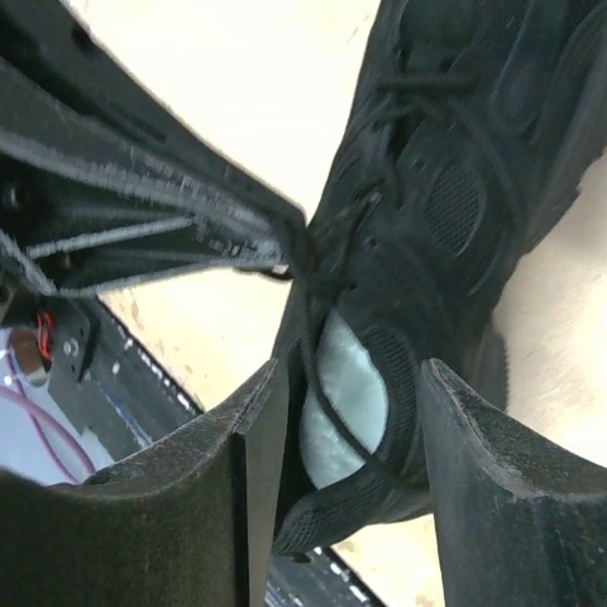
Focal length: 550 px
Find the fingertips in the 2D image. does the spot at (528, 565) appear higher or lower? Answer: lower
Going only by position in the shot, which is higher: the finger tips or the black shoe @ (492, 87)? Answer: the black shoe @ (492, 87)
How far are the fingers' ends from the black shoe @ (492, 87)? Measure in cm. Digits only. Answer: 10.0
